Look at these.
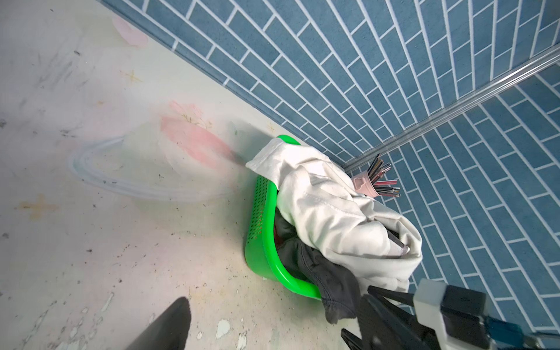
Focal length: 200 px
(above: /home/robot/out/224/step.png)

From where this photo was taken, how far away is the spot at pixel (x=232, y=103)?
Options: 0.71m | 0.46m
0.46m

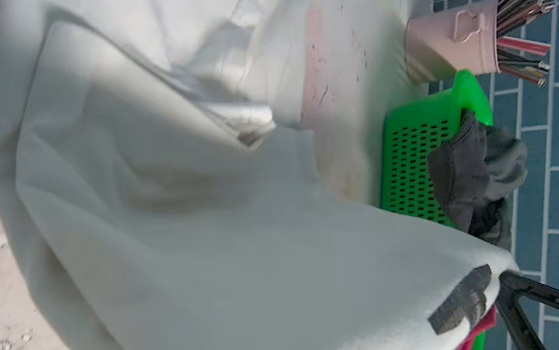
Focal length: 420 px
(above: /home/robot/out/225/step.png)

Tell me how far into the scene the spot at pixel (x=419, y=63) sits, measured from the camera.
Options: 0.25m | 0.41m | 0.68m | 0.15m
0.68m

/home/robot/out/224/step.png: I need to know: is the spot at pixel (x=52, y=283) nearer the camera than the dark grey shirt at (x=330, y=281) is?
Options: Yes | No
Yes

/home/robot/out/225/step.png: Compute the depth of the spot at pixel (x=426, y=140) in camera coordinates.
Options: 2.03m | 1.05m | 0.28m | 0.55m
0.55m

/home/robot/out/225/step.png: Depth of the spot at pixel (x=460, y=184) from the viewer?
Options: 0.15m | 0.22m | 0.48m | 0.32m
0.48m

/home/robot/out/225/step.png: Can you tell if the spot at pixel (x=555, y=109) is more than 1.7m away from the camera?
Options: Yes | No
No

